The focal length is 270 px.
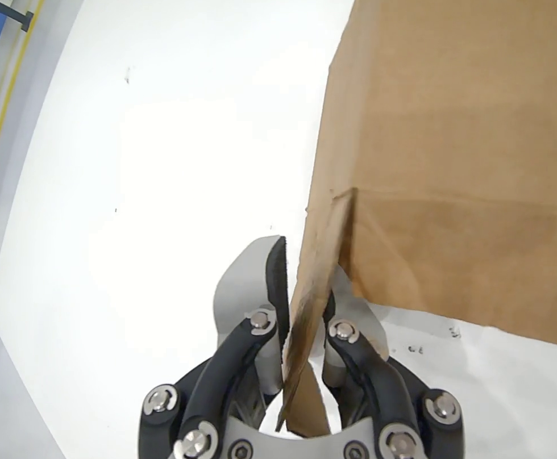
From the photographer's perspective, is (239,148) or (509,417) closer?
(509,417)

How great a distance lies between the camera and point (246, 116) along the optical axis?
0.187 m

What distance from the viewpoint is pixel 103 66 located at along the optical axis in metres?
0.263

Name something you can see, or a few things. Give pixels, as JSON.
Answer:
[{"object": "carton", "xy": [482, 157]}]

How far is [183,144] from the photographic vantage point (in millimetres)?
211

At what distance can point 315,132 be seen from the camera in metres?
0.164

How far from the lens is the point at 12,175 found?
5.672ft

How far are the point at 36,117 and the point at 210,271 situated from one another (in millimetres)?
2082

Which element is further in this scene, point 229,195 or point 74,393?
point 74,393

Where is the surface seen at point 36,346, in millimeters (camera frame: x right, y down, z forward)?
(-277, 131, 297)

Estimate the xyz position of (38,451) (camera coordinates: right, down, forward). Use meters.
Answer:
(-1.501, 1.354, 1.474)

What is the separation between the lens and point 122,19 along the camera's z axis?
256 millimetres

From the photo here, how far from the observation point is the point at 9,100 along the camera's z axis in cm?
182.2

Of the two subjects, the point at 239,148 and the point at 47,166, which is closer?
the point at 239,148

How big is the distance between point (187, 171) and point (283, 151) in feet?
0.252

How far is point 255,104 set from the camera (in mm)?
185

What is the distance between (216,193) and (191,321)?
94mm

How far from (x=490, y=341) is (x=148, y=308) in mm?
229
